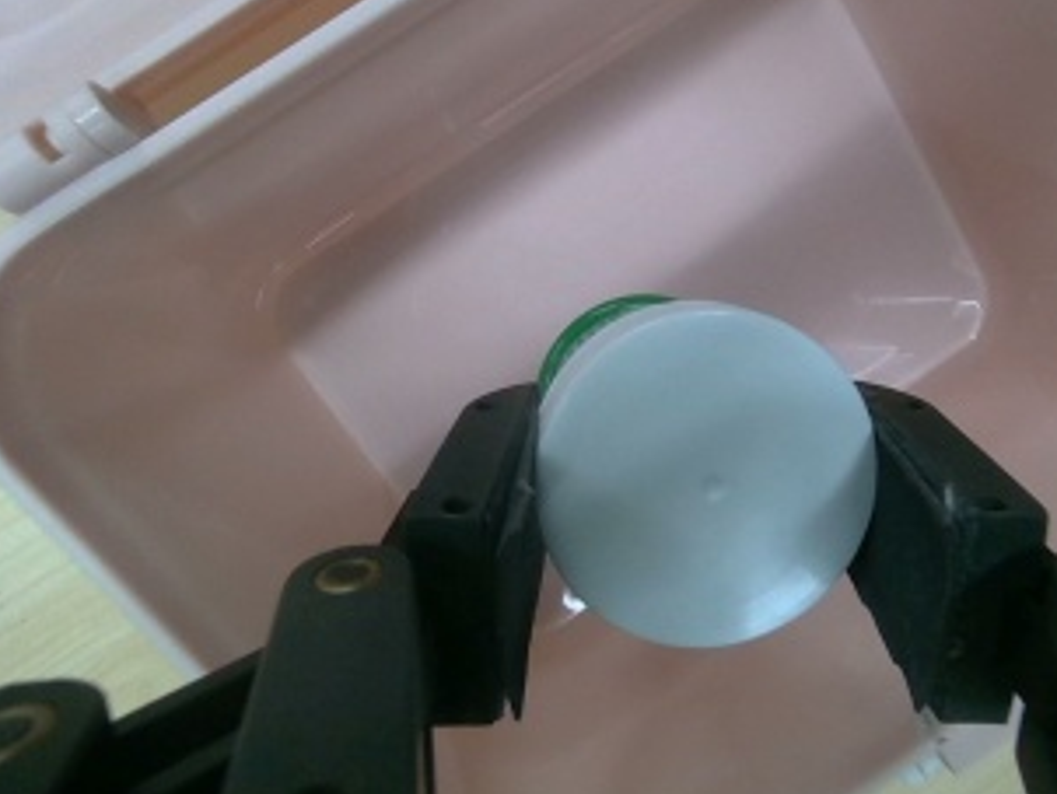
Query: How much jaw opening does the small round container require, in cm?
Result: roughly 3.9 centimeters
Query: What's the distance from my viewpoint to the small round container, in cm?
Result: roughly 8.7 centimeters
Query: distance camera the box
Answer in cm.
Result: roughly 21.9 centimeters
